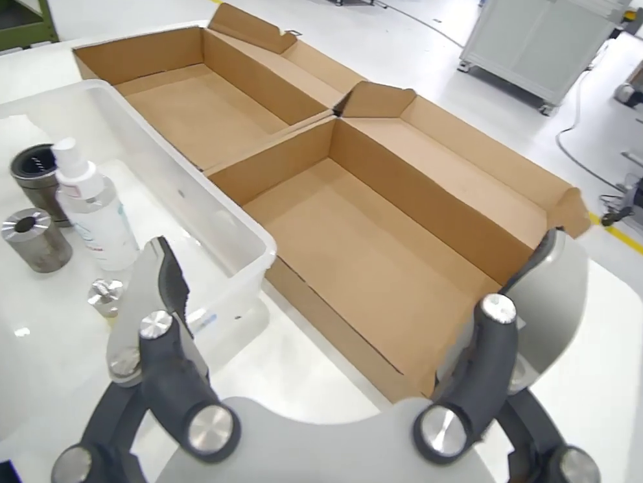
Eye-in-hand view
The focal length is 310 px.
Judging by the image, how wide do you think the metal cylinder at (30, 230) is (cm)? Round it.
About 4 centimetres.
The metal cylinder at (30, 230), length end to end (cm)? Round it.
That's around 6 centimetres.
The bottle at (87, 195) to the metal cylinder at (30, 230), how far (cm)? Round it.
Somewhere around 9 centimetres.
